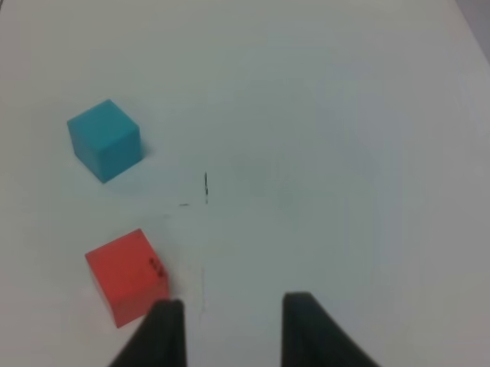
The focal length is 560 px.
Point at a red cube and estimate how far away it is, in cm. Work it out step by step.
Location: (127, 276)
Opposite edges: (101, 291), (161, 263)
Span in pixels = √((161 - 101)² + (291 - 263)²) = 66 px
Actual span ≈ 4.1 cm
Depth = focal length · actual span / span in pixels = 560 · 4.1 / 66 = 34.8 cm
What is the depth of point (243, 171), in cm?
45.8
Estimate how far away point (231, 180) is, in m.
0.45
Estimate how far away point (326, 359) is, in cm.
8.9
